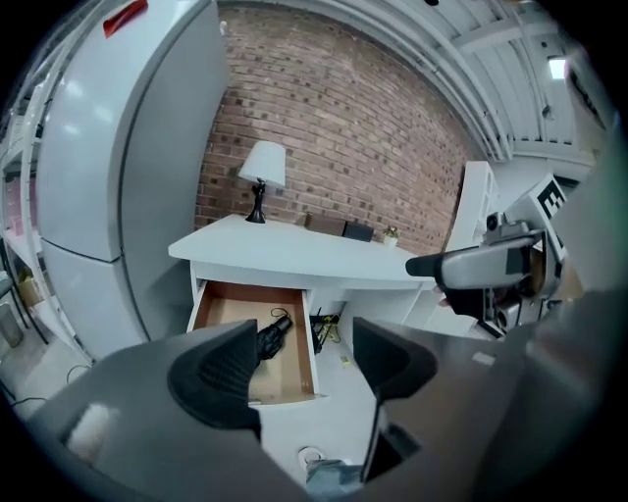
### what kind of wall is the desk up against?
it's up against a brick wall.

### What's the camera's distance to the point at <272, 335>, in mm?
Seen from the camera, the point at <272, 335> lies at a depth of 335 mm.

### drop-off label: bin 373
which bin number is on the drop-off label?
bin 373

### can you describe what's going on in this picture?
a gripper is pointed toward a white desk with an open drawer that has a black object inside. a lamp with a white shade and a small plant sit on the desk, with a brick wall behind it. there's a tall light-colored cabinet or fridge on the left and what looks like another robot arm on the right.

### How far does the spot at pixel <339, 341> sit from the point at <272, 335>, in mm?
Going straight from the point at <272, 335> to the spot at pixel <339, 341> covers 850 mm.

